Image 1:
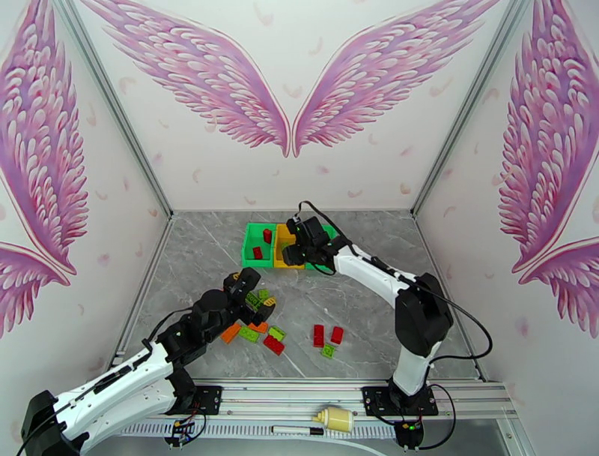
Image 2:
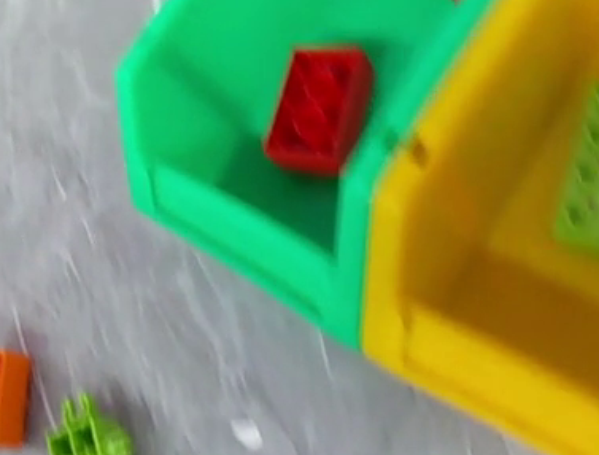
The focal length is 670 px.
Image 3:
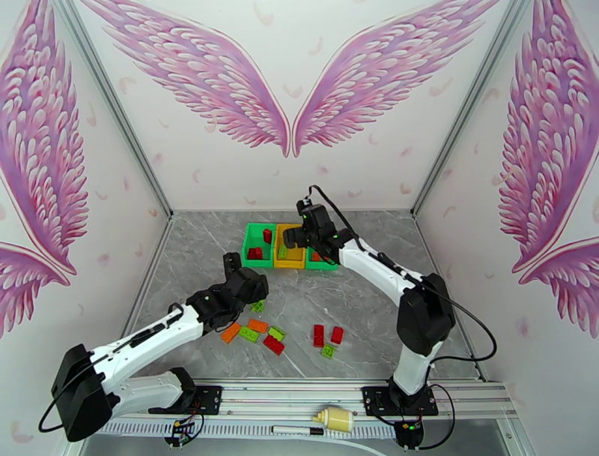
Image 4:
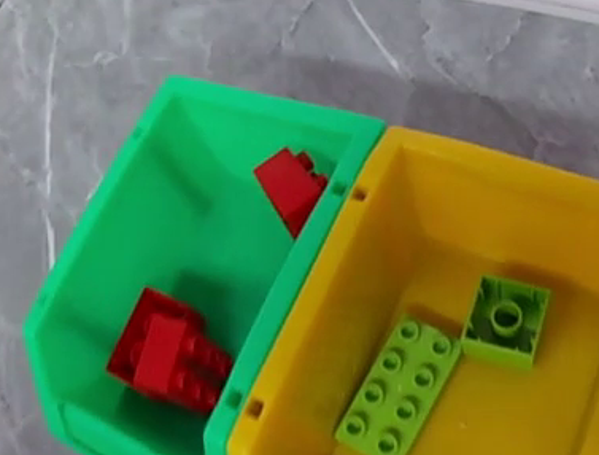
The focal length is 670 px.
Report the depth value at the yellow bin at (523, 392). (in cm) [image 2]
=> 18.1
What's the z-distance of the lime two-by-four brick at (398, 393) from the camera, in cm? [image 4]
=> 27.9
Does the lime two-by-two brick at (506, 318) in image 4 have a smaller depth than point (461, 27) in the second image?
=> No
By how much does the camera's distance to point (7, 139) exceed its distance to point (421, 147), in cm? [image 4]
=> 21.8
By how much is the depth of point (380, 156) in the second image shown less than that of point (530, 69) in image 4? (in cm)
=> 17.3
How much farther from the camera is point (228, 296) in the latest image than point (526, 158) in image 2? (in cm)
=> 10.5
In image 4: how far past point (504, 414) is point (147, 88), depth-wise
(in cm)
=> 17.3
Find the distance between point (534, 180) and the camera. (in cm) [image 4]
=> 23.7
